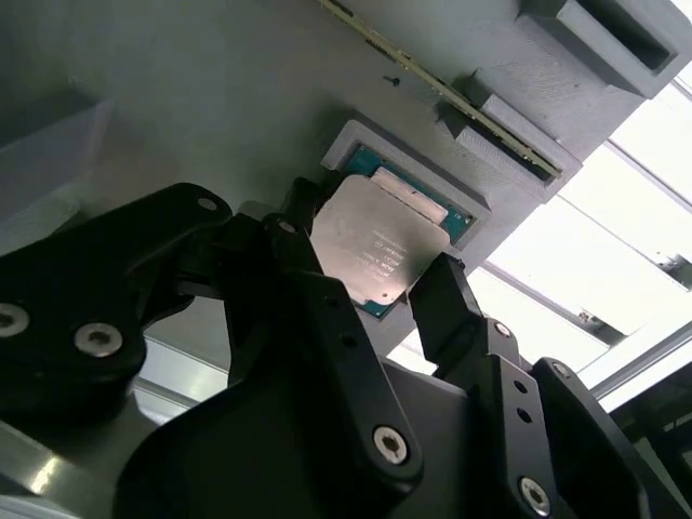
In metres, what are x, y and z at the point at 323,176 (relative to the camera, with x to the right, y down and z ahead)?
(-0.007, -0.028, 0.151)

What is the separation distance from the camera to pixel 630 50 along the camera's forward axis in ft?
0.36

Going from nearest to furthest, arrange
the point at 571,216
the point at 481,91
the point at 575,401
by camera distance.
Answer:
the point at 575,401 → the point at 481,91 → the point at 571,216

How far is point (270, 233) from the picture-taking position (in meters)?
0.11

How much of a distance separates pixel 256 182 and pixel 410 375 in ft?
0.31

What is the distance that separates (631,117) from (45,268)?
169 mm

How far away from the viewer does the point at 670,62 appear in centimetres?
10.4

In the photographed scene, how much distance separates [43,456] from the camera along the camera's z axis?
5.3 centimetres

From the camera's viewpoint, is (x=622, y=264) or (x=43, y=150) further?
(x=622, y=264)

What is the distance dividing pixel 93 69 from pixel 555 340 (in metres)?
0.21

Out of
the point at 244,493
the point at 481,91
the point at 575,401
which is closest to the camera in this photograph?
the point at 244,493

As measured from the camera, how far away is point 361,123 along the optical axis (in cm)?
13.0

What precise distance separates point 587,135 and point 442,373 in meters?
0.09

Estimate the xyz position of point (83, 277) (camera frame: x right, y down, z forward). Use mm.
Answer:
(-43, 3, 70)

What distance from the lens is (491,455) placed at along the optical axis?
73 millimetres

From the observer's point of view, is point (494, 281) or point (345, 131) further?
point (494, 281)

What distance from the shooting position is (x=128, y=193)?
157mm

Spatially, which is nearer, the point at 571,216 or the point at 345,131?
the point at 345,131

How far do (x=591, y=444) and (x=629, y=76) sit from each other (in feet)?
0.29

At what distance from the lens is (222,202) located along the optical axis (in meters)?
0.11

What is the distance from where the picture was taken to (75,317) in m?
0.06

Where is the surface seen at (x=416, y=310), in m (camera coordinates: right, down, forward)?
(0.025, 0.019, 0.148)

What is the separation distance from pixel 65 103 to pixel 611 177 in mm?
185
